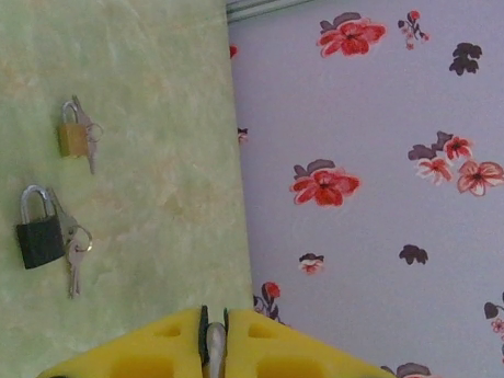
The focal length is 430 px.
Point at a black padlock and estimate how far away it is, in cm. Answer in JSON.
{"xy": [41, 239], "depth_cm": 27.0}
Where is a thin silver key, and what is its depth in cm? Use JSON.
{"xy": [77, 250], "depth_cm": 31.6}
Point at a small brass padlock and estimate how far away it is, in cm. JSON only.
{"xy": [72, 134], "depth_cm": 32.0}
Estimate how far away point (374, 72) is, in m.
0.757
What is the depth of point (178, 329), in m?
0.080
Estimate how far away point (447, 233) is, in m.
0.685
